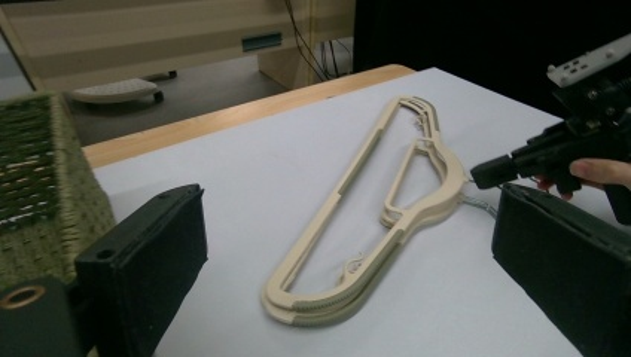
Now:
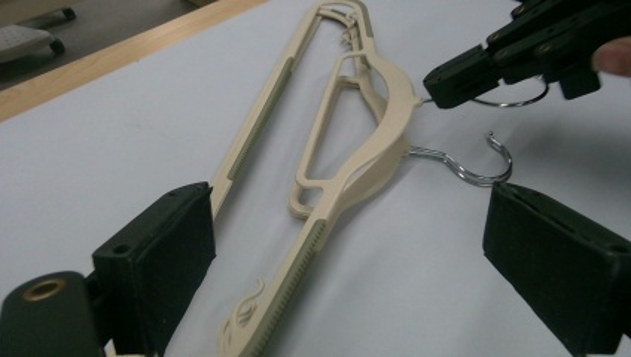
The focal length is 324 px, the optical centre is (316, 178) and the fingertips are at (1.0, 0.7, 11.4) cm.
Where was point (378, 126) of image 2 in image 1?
[441, 185]
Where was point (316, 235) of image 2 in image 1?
[398, 236]
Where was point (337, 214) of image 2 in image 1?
[411, 228]
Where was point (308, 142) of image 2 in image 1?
[394, 182]
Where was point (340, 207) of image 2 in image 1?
[413, 225]
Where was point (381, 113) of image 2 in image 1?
[444, 176]
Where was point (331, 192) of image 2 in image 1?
[407, 216]
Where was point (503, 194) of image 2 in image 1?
[514, 196]
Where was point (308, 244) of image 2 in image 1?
[394, 239]
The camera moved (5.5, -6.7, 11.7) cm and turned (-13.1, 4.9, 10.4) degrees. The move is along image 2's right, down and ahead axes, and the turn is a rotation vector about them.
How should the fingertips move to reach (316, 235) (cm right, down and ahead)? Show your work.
In image 1: (398, 236)
Lens distortion: small
With the camera's turn undone = (398, 236) rotated by (13.1, -4.9, -10.4) degrees = (371, 148)
Parallax in y = 148 - 235 = -87 px
Pixels from centre = 148 - 178 = -30 px
Depth = (focal length * move down - pixels from centre * move ahead) / parallax = (324 * (-6.7) - (-30) * 11.7) / (-87) = (-2170.8 - (-351)) / (-87) = -1819.8 / (-87) = 20.9 cm
Right of the camera = (x - centre x) * depth / focal length = (316 - 316) * 20.9 / 324 = 0.0 cm
Down from the camera = (y - centre y) * depth / focal length = (235 - 178) * 20.9 / 324 = 3.7 cm
From the fingertips = (right, down, depth) - fingertips = (0.0, 3.7, 20.9) - (1.0, 0.7, 11.4) = (-1.0, 3.0, 9.5) cm
Between the fingers? no
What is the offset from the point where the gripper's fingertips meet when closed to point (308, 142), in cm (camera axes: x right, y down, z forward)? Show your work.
In image 1: (394, 182)
Lens distortion: small
With the camera's turn undone = (394, 182) rotated by (13.1, -4.9, -10.4) degrees = (360, 96)
Parallax in x = 360 - 308 = 52 px
Pixels from centre = 360 - 316 = 44 px
Depth = (focal length * move right - pixels from centre * move ahead) / parallax = (324 * 5.5 - 44 * 11.7) / 52 = (1782 - 514.8) / 52 = 1267.2 / 52 = 24.4 cm
Right of the camera = (x - centre x) * depth / focal length = (308 - 316) * 24.4 / 324 = -0.6 cm
Down from the camera = (y - centre y) * depth / focal length = (142 - 178) * 24.4 / 324 = -2.7 cm
From the fingertips = (right, down, depth) - fingertips = (-0.6, -2.7, 24.4) - (1.0, 0.7, 11.4) = (-1.6, -3.4, 13.0) cm
Between the fingers? no
